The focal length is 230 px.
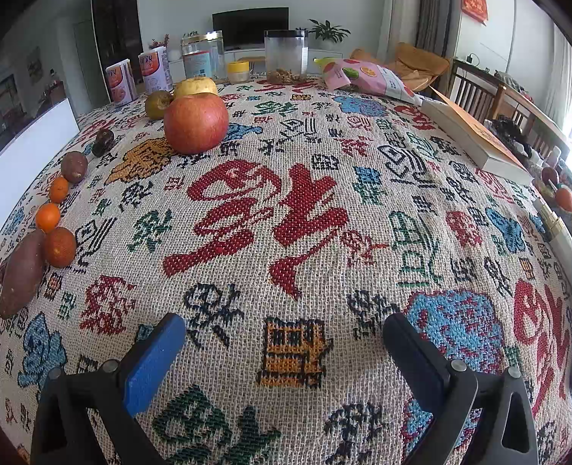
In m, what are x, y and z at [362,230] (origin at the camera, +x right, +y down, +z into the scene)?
(0.050, -0.002, 0.146)

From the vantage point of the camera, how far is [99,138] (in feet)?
0.72

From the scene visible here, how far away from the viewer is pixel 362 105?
0.31 meters

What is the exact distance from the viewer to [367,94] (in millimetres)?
364

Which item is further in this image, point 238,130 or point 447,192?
point 238,130

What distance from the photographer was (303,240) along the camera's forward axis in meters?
0.14

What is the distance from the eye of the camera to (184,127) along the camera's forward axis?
17.8 centimetres

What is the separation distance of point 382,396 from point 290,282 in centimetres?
7.5

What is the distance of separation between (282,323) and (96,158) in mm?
318

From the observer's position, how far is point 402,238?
0.465ft

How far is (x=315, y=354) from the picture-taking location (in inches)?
3.81

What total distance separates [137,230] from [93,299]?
5.9 cm

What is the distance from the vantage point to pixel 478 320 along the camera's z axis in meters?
0.10

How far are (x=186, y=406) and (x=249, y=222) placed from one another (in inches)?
4.45

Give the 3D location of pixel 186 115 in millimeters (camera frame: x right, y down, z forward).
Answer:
(-87, -105, 175)

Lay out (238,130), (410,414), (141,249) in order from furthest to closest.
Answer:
(238,130) → (141,249) → (410,414)

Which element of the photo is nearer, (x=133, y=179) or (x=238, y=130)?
(x=133, y=179)

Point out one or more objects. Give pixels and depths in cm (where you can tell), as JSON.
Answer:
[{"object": "sweet potato", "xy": [23, 273]}, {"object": "pink snack bag", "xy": [367, 79], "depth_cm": 33.0}, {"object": "book", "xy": [477, 138]}, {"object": "red apple", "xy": [196, 123], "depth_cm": 18.0}]
